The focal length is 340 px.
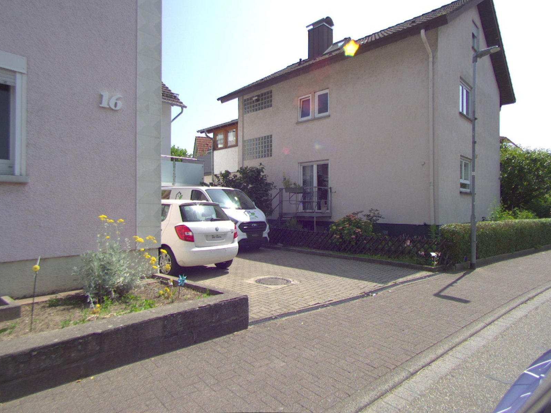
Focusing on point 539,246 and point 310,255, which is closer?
point 310,255

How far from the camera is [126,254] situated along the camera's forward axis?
4724 mm

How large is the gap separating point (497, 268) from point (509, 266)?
0.72 meters

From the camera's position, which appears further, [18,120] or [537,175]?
[537,175]

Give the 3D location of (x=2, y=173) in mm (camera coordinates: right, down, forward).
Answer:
(-3092, -359, 3729)

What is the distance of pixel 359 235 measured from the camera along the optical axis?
946 centimetres

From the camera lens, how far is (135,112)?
4.98 metres

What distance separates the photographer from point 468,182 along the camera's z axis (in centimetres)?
1381

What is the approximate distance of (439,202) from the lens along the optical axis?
1083 centimetres

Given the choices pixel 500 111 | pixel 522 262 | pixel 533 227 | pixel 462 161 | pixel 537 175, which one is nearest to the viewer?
pixel 522 262

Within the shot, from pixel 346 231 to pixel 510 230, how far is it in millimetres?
4519

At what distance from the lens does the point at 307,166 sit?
581 inches

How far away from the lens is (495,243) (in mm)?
9164

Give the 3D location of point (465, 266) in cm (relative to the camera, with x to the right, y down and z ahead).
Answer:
(432, 132, 802)

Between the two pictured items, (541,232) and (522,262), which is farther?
(541,232)

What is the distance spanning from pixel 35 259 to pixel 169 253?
2.63 m

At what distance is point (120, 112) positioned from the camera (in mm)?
4813

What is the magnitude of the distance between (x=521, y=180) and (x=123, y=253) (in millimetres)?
18971

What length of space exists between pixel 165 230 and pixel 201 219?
760 mm

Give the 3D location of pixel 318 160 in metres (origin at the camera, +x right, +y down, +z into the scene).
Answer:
(1.72, -1.81, 13.96)

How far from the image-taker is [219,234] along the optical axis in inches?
271

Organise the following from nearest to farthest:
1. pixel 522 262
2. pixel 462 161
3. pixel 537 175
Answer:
pixel 522 262
pixel 462 161
pixel 537 175

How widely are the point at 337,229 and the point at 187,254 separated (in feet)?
16.5
